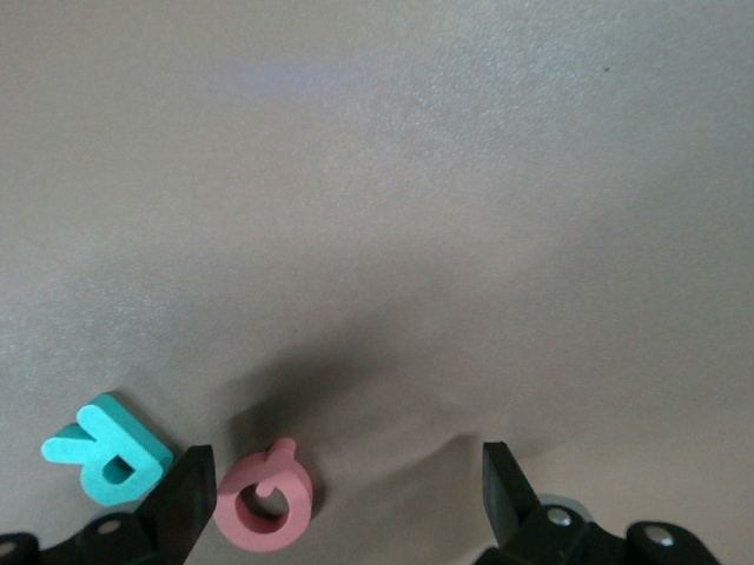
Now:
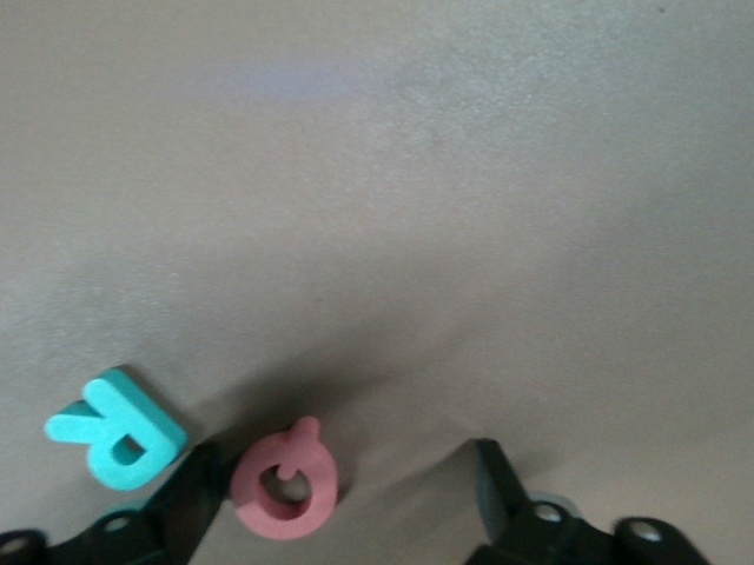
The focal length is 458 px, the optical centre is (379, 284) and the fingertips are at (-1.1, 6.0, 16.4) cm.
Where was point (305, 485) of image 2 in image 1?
[283, 501]
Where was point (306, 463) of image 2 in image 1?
[283, 481]
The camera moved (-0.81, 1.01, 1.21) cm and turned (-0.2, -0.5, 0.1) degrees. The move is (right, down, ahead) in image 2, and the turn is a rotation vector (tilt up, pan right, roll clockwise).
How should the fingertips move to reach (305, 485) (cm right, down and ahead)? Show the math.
Same point in image 1: (283, 501)
Lens distortion: small
Corrected for the turn = (283, 501) rotated by (0.2, 0.5, -0.1) degrees = (288, 499)
Shift in x = 288 - 305 = -17 px
Pixels from centre = 288 - 379 = -91 px
Depth = (focal length * move right - pixels from centre * move ahead) / shift = (458 * (-0.81) - (-91) * 1.21) / (-17) = (-370.98 - (-110.11)) / (-17) = -260.87 / (-17) = 15.3 cm
Right of the camera = (x - centre x) * depth / focal length = (305 - 379) * 15.3 / 458 = -2.5 cm
Down from the camera = (y - centre y) * depth / focal length = (485 - 284) * 15.3 / 458 = 6.7 cm
Offset = (right, down, depth) - fingertips = (-2.5, 6.7, 15.3) - (-1.1, 6.0, 16.4) = (-1.4, 0.7, -1.1) cm
Between the fingers? yes
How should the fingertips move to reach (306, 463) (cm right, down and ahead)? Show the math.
Same point in image 1: (283, 481)
Lens distortion: small
Corrected for the turn = (283, 481) rotated by (0.2, 0.5, -0.1) degrees = (288, 479)
Shift in x = 288 - 306 = -18 px
Pixels from centre = 288 - 379 = -91 px
Depth = (focal length * move right - pixels from centre * move ahead) / shift = (458 * (-0.81) - (-91) * 1.21) / (-18) = (-370.98 - (-110.11)) / (-18) = -260.87 / (-18) = 14.5 cm
Right of the camera = (x - centre x) * depth / focal length = (306 - 379) * 14.5 / 458 = -2.3 cm
Down from the camera = (y - centre y) * depth / focal length = (463 - 284) * 14.5 / 458 = 5.7 cm
Offset = (right, down, depth) - fingertips = (-2.3, 5.7, 14.5) - (-1.1, 6.0, 16.4) = (-1.2, -0.3, -1.9) cm
Between the fingers? yes
